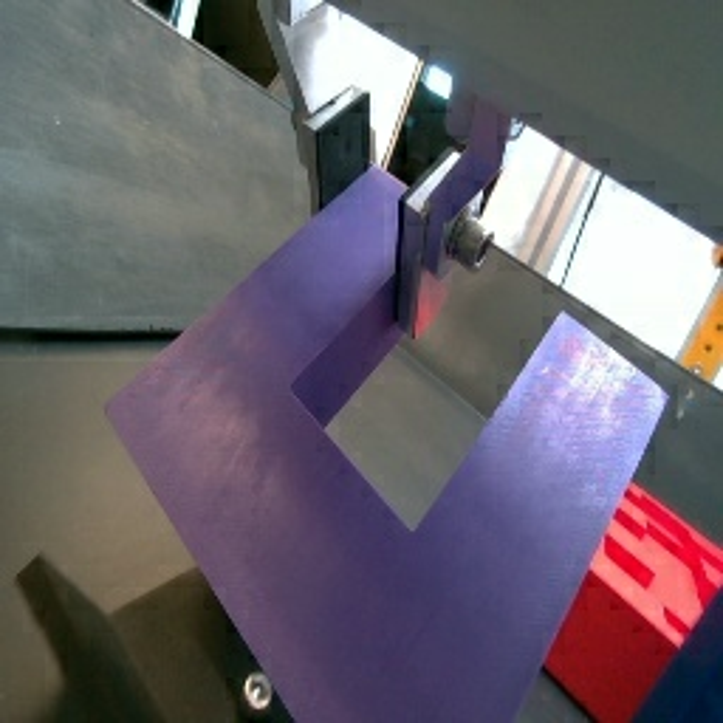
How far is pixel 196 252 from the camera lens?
34.5cm

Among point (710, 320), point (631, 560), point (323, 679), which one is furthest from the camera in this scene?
point (710, 320)

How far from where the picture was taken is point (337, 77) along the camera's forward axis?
7.81 inches

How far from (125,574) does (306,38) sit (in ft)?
0.576

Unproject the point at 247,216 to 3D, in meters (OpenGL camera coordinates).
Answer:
(-0.098, 0.100, -0.405)

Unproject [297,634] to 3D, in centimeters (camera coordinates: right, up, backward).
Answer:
(-1.6, -5.8, -12.4)

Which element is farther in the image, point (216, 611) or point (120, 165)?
point (120, 165)

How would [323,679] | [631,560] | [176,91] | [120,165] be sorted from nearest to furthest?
[323,679] < [631,560] < [120,165] < [176,91]

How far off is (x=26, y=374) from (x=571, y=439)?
25.0 cm

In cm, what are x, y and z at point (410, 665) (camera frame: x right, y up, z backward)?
(1.6, -6.2, -12.0)

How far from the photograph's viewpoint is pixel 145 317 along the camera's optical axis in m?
0.294

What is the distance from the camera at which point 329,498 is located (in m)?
0.142

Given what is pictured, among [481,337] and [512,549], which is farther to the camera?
[481,337]

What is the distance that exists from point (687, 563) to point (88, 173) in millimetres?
491

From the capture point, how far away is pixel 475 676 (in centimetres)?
11.9

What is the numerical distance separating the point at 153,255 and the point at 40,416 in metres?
0.130

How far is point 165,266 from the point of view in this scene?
0.316 m

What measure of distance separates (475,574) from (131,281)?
25.9 cm

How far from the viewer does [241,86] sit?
0.442 m

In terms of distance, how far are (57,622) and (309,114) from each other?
0.541 ft

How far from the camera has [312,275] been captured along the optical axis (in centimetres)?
18.6

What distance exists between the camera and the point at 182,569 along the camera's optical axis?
0.590 ft

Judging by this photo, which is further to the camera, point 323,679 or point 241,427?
point 241,427
